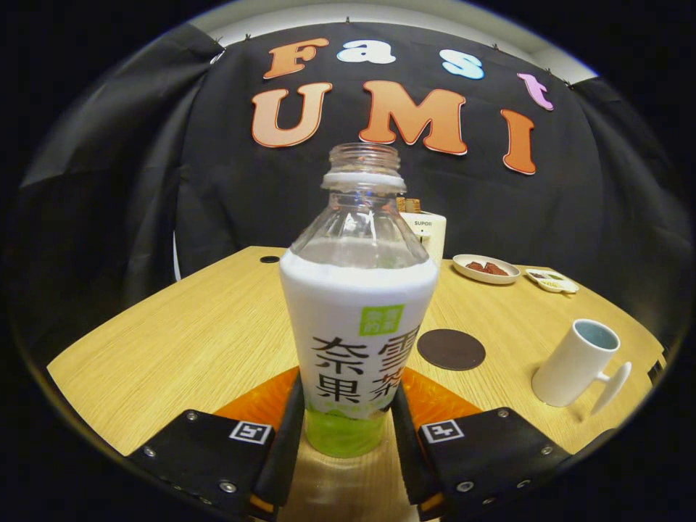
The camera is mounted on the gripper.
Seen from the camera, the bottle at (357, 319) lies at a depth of 7.2 cm.
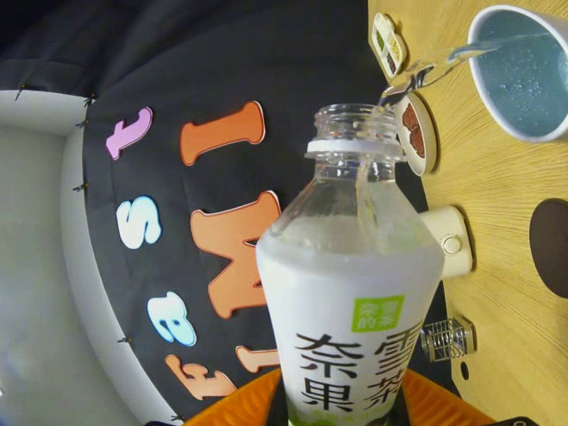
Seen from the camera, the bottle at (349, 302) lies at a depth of 6.5 cm.
